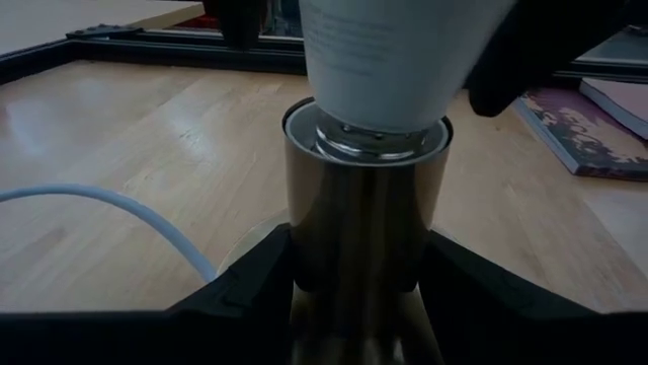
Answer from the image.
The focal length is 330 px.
Input: Based on the wrist camera, what up or down move of the end effector aligns it with the socket at (367, 212), in inches? Just the number. Use signs: + is down.
Output: -1.0
